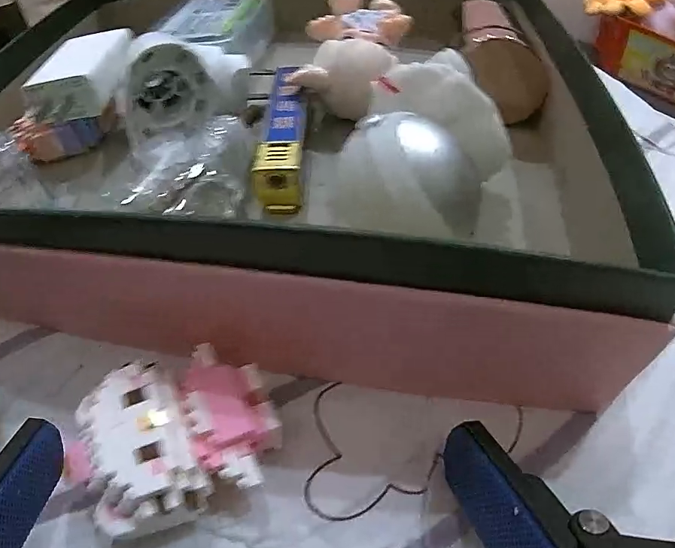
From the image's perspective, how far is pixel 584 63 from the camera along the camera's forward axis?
14.0cm

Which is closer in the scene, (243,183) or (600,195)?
(600,195)

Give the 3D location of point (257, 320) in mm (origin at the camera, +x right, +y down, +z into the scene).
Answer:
(-19, 11, 109)

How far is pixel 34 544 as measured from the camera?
9.3 centimetres

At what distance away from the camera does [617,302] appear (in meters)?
0.08

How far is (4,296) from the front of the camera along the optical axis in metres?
0.12

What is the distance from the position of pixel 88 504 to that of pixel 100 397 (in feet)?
0.11

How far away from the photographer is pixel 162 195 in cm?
15.4

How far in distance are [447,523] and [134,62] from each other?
0.619 ft

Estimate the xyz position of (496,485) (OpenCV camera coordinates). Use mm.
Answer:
(35, 43, 86)

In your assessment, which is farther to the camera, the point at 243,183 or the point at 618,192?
the point at 243,183

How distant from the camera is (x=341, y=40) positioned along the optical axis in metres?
0.19

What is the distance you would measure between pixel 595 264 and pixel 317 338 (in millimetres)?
66

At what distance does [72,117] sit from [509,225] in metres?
0.19

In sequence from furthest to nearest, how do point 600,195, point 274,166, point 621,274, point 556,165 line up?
point 556,165
point 274,166
point 600,195
point 621,274

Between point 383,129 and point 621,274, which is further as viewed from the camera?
point 383,129

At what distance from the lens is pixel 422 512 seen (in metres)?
0.11

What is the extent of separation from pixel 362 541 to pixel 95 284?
3.76 inches

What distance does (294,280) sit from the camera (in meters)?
0.09

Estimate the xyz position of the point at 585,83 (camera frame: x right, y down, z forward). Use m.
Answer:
(0.092, -0.068, 0.140)

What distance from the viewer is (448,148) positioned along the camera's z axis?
128 millimetres

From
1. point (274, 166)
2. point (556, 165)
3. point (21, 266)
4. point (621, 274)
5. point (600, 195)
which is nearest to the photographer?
point (621, 274)

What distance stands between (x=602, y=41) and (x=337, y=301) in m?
1.22
